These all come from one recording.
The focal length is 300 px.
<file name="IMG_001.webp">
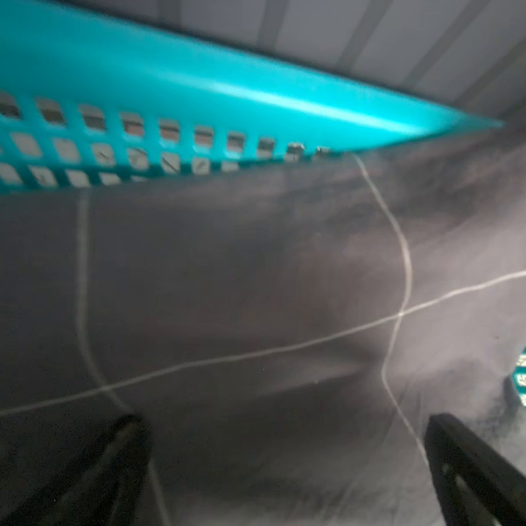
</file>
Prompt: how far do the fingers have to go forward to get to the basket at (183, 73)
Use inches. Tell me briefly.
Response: It's 1.2 inches.

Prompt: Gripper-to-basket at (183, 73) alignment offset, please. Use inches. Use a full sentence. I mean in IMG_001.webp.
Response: 1.1 inches to the left and 3.7 inches up should do it.

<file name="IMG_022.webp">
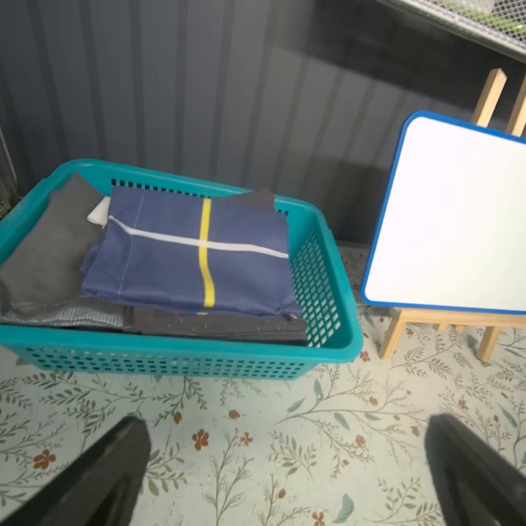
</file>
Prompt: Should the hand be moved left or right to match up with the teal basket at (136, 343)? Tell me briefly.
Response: Left for the teal basket at (136, 343).

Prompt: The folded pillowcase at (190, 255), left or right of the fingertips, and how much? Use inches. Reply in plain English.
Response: Roughly 3.9 inches to the left for the folded pillowcase at (190, 255).

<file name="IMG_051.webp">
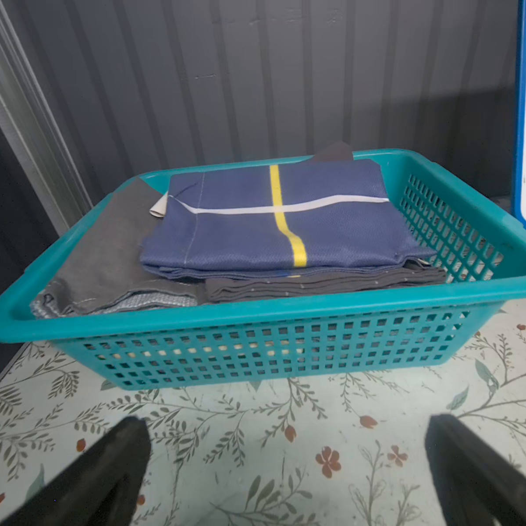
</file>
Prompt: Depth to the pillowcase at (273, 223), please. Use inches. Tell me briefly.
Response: That's 9.7 inches.

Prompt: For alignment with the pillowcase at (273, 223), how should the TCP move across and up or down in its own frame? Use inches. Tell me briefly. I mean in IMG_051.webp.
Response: Slide 0.3 inches to the left and 0.1 inches up.

